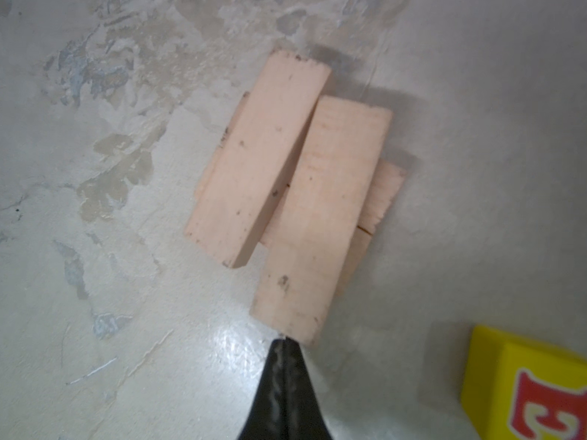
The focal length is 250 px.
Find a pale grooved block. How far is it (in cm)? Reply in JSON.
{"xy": [348, 126], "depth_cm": 8.3}
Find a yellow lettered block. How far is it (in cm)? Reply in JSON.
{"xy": [537, 392], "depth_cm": 7.0}
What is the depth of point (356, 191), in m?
0.081
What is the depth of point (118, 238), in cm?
14.2
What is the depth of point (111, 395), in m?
0.135
